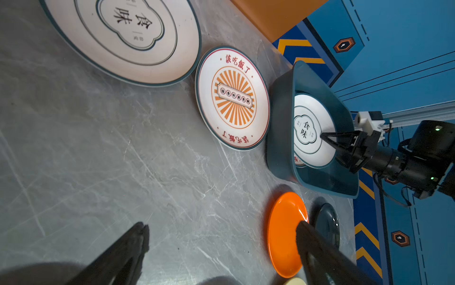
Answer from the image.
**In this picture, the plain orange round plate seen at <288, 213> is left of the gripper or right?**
right

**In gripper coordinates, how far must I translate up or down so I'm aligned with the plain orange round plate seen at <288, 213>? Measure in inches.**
down: 8.1

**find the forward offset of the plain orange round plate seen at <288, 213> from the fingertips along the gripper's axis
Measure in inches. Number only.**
7.2

